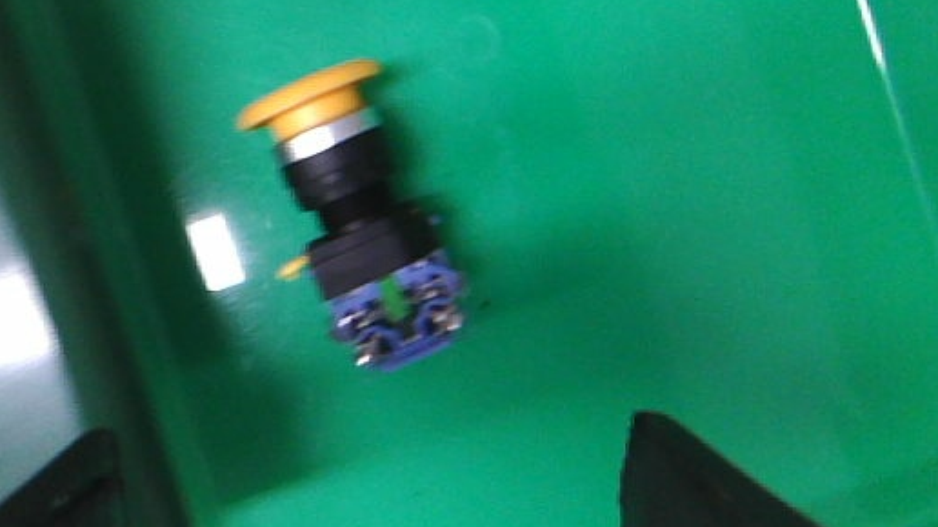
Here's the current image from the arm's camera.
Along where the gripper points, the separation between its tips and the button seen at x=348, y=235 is 11.4 centimetres.
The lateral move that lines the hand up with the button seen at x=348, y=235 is 0.9 centimetres left.
